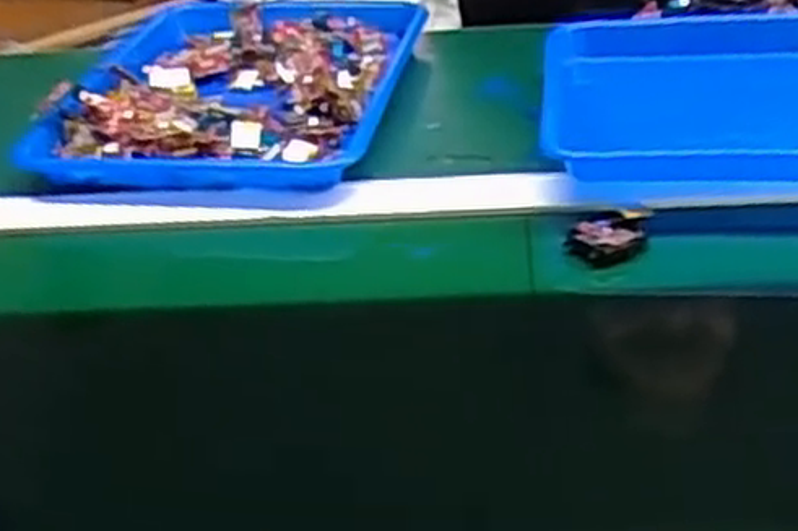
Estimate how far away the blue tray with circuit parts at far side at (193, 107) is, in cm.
85.0
